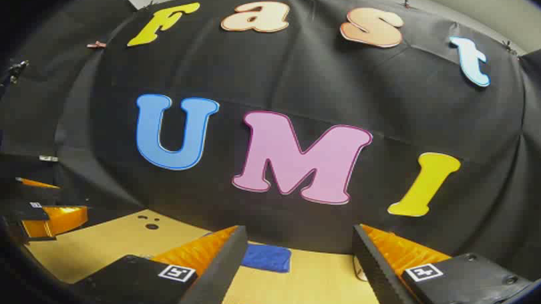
<question>the camera and pixel (366, 83) less than 40 in apart? Answer yes or no.</question>
<answer>yes</answer>
<question>the camera and pixel (424, 159) less than 46 in apart? Answer yes or no.</question>
<answer>yes</answer>
<question>the camera and pixel (336, 145) less than 50 in apart? Answer yes or no.</question>
<answer>yes</answer>
